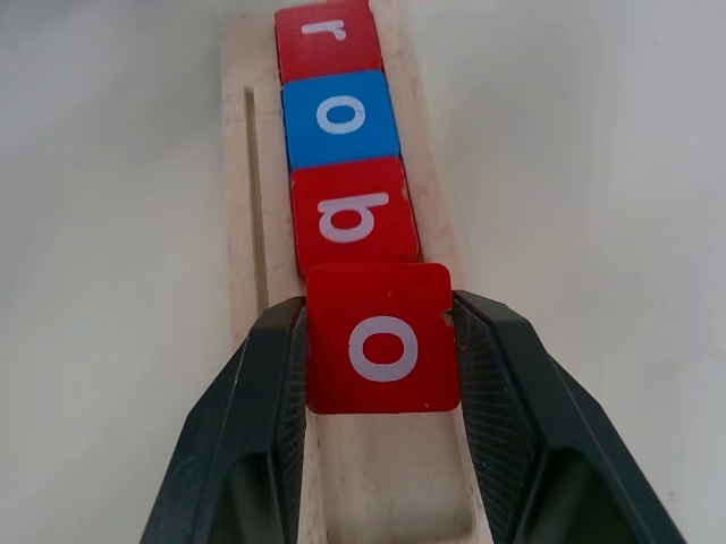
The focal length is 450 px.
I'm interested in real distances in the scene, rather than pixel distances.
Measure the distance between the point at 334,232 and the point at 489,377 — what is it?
0.056 metres

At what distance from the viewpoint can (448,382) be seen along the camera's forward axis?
92mm

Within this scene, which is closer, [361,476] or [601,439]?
[601,439]

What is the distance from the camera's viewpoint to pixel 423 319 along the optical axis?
9.3cm

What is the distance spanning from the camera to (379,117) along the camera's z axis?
0.124 meters

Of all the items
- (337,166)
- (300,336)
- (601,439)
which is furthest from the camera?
(337,166)

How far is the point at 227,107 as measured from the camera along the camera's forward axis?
13.8cm

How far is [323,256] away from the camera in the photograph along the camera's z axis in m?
0.111

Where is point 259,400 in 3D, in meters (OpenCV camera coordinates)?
(-0.014, 0.018, 0.063)

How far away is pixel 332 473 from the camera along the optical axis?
107mm

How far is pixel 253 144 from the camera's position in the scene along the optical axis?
134 millimetres

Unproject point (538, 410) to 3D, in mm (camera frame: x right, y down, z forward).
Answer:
(25, 19, 61)

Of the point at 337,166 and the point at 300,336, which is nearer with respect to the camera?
the point at 300,336

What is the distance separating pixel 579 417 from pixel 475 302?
3.3 cm

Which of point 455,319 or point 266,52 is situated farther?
point 266,52

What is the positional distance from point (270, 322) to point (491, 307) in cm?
4.3

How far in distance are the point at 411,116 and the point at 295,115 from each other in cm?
3.4

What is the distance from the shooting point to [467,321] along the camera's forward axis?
8.5 centimetres

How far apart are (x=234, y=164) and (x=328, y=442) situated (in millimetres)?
82

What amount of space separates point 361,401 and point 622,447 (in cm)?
4.7

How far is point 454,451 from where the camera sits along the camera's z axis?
106 mm

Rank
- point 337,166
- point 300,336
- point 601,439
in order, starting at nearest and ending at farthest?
point 601,439, point 300,336, point 337,166

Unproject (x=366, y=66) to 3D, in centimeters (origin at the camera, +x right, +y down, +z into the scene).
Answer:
(0.3, -6.1, 13.2)
